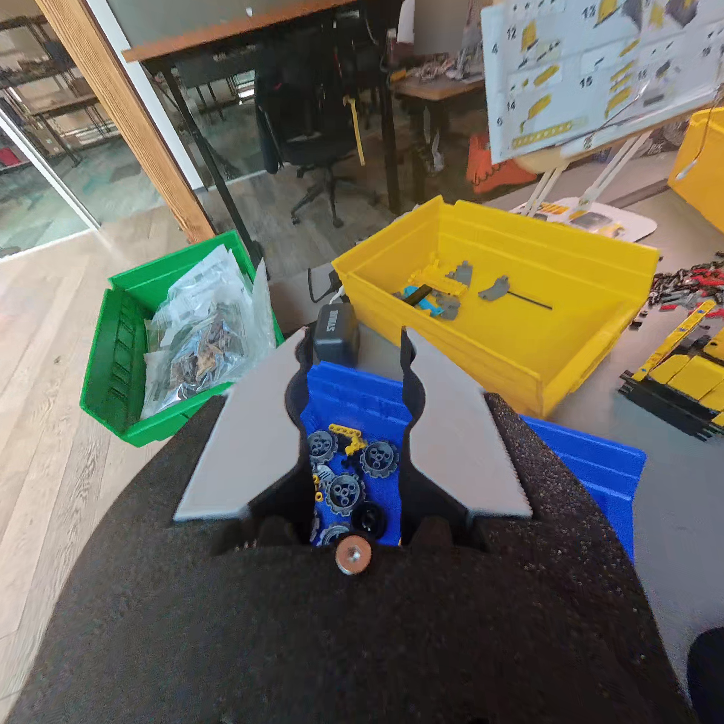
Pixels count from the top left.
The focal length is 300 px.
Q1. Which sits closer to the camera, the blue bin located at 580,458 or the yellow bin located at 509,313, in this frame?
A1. the blue bin

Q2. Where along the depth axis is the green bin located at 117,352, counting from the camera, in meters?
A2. 0.402 meters

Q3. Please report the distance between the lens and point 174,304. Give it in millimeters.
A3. 492 millimeters

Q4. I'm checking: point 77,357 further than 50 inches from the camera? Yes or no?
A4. yes

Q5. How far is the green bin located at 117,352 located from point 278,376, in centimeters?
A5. 42.2 centimeters

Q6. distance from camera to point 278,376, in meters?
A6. 0.101 meters

